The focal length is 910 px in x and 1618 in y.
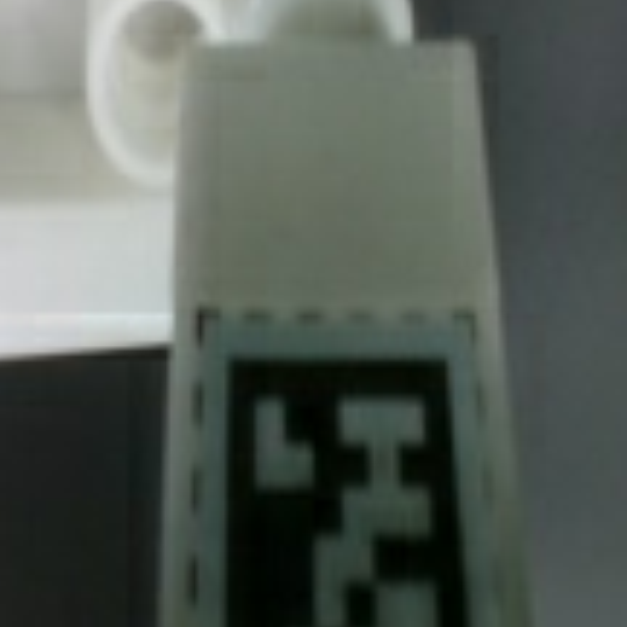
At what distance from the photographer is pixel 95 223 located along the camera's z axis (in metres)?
0.21

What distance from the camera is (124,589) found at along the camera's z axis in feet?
1.00

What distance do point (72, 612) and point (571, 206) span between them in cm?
17.6

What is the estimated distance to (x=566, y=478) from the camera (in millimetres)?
324

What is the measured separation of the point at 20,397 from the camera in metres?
0.26

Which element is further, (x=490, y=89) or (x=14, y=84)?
(x=490, y=89)

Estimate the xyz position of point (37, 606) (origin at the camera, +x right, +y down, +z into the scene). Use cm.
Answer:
(-9.1, 5.5, 30.0)

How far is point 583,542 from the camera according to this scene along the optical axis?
340mm

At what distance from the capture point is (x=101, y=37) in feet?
0.64

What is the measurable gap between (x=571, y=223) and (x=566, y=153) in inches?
0.61

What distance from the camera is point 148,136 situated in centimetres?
20.8

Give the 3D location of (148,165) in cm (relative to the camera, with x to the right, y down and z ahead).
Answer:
(-3.8, -1.9, 20.7)

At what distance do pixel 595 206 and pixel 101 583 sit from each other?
17.0 cm

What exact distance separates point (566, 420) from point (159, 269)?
15.5 cm

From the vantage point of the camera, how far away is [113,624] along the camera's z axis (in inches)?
12.23

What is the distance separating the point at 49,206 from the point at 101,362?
0.192 ft

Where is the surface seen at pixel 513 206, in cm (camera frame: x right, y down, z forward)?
(5.9, -1.8, 27.1)

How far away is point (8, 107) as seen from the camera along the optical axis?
0.22 meters
